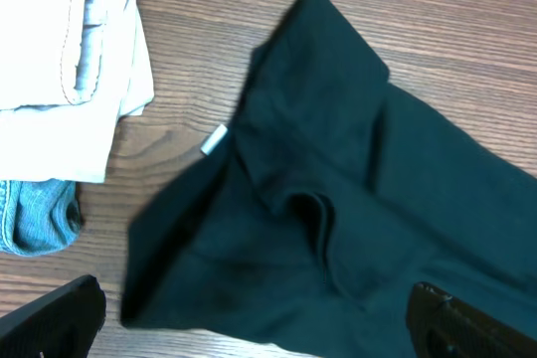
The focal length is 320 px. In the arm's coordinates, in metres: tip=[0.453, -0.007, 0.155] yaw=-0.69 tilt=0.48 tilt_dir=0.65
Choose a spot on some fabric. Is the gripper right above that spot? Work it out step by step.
Fabric: pixel (10, 217)
Spot straight below the gripper: (230, 224)
Offset right in the picture ≈ -0.141 m
Offset up in the picture ≈ 0.009 m
Picture right, in the arm's axes = (cos(yaw), sin(yaw)) = (cos(-0.69), sin(-0.69)) = (0.771, -0.637)
Picture up, in the arm's axes = (-sin(yaw), cos(yaw)) = (0.637, 0.771)
Move = offset right × picture right + offset up × picture up = -0.141 × (0.771, -0.637) + 0.009 × (0.637, 0.771) = (-0.103, 0.097) m
New position = tip + move = (0.453, -0.007) + (-0.103, 0.097) = (0.350, 0.090) m
Distance to move = √((-0.103)² + 0.097²) = 0.141 m
Lined up (within 0.02 m)? 0.141 ≥ 0.02, so no
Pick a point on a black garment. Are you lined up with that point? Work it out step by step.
Black garment: pixel (346, 203)
Spot straight below the gripper: (230, 224)
Offset right in the picture ≈ 0.092 m
Offset up in the picture ≈ 0.017 m
Picture right, in the arm's axes = (cos(yaw), sin(yaw)) = (cos(-0.69), sin(-0.69)) = (0.771, -0.637)
Picture up, in the arm's axes = (-sin(yaw), cos(yaw)) = (0.637, 0.771)
Move = offset right × picture right + offset up × picture up = 0.092 × (0.771, -0.637) + 0.017 × (0.637, 0.771) = (0.082, -0.045) m
New position = tip + move = (0.453, -0.007) + (0.082, -0.045) = (0.535, -0.052) m
Distance to move = √(0.082² + (-0.045)²) = 0.094 m
Lined up (within 0.02 m)? 0.094 ≥ 0.02, so no
